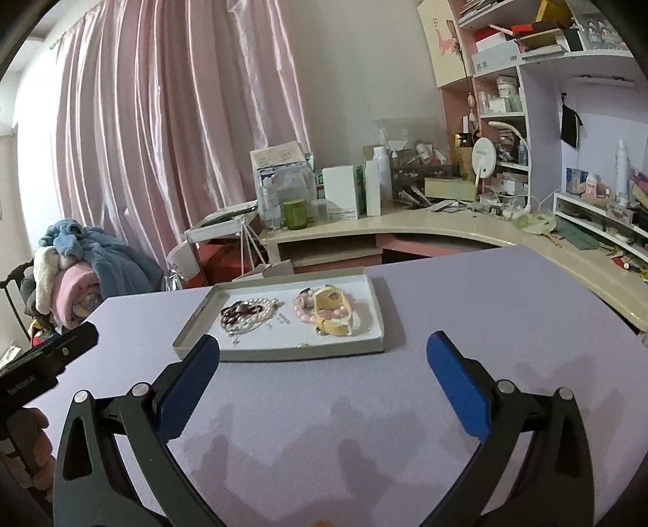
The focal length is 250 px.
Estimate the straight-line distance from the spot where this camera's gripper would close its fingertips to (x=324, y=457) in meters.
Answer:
0.14

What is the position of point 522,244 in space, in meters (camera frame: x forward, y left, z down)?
(0.516, -0.535, -0.053)

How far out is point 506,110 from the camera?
2.002 ft

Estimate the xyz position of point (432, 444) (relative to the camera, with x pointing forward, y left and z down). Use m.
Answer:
(0.167, -0.099, 0.164)

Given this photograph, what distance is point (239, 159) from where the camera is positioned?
102.5 cm

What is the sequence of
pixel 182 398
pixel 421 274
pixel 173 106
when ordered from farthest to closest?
pixel 173 106, pixel 421 274, pixel 182 398

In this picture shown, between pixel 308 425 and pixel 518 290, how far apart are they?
391 mm

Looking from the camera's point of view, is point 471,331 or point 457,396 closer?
point 457,396

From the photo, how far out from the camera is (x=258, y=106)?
0.94 m

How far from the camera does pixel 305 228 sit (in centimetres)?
84.0

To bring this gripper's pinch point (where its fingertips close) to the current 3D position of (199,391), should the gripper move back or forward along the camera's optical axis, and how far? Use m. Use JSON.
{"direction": "back", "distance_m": 0.047}

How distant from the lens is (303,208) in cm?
81.9

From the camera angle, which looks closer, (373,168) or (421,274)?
(421,274)

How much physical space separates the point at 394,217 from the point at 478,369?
2.685 feet

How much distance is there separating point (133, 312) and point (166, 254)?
753mm

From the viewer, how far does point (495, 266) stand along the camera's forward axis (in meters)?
0.42

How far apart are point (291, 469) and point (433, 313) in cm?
27.8

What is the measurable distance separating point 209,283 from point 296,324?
0.58 metres

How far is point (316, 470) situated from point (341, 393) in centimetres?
9.3

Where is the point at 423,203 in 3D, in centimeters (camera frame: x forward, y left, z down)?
(90.1, -38.9, -23.6)

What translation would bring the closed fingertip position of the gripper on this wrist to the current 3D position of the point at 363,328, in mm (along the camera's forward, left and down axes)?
(207, -54, 52)

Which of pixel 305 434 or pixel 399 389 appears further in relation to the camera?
pixel 399 389

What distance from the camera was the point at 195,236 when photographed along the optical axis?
0.73 metres

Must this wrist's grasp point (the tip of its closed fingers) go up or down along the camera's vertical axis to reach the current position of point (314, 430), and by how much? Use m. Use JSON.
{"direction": "down", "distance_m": 0.126}

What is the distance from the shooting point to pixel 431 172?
98.3cm

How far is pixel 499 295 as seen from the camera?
0.34 meters

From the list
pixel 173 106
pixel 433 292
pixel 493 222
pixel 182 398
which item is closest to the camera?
pixel 182 398
